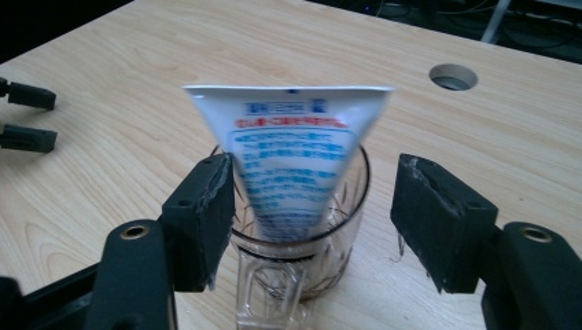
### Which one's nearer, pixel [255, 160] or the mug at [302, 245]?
Closer: pixel [255, 160]

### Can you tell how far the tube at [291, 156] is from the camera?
Somewhere near 11.0 cm.

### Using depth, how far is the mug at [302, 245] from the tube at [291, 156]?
About 3.7 cm, straight-line.

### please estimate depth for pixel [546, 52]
About 135.9 cm.

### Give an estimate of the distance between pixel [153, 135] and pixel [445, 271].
Around 30.4 cm, point to point.

